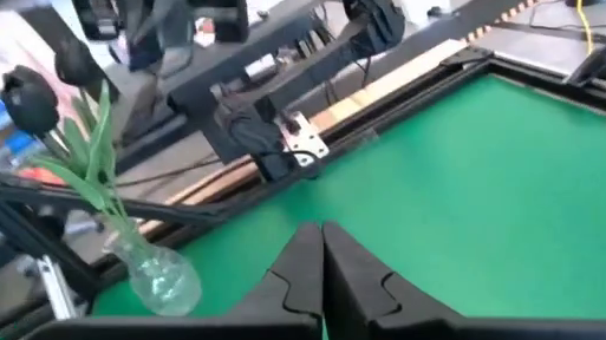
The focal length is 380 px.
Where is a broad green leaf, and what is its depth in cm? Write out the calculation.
Pixel: (91, 194)
Opposite edges: (38, 156), (105, 204)
Size in pixels = √((105 − 38)² + (204 − 156)²) = 82 px
Physical size ≈ 7.9 cm
Distance = focal length × physical size ÷ size in pixels = 380 × 7.9 ÷ 82 = 36.6 cm
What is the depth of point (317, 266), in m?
0.076
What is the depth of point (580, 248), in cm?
32.8
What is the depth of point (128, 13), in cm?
39.0
